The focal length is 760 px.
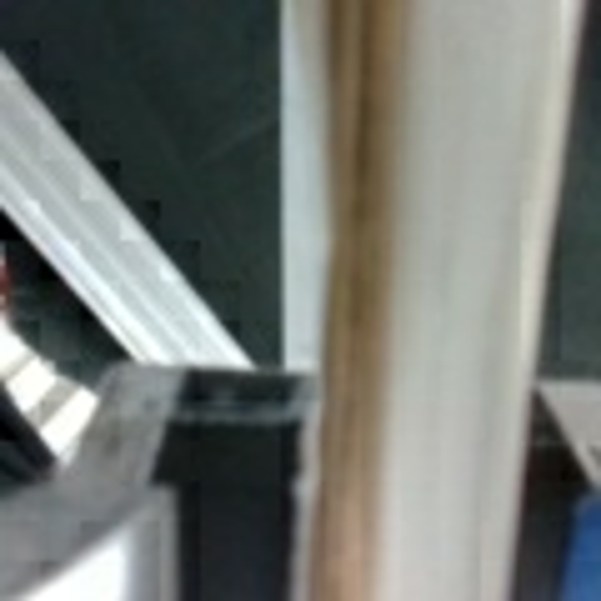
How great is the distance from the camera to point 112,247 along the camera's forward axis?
0.453 m

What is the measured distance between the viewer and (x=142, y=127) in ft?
2.126

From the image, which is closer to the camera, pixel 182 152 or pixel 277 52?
pixel 277 52

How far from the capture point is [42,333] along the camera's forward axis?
82.1 centimetres

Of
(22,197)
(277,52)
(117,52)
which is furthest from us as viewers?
(117,52)

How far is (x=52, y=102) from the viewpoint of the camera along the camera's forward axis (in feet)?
2.226

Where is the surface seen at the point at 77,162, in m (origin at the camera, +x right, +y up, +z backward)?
(-0.144, 0.094, -0.446)

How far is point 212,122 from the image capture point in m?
0.610

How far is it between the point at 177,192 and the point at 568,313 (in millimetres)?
346

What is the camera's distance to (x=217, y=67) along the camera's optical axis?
1.894 feet

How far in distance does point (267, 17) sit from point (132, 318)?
23.6 cm

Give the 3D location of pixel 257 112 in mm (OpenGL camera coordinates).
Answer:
(-51, 163, -584)

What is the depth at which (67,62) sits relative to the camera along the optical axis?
645mm

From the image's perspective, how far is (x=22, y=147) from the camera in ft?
1.391

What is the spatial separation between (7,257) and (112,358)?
144 mm

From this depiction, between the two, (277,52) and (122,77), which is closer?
(277,52)

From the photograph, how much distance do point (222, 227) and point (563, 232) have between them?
0.292 m
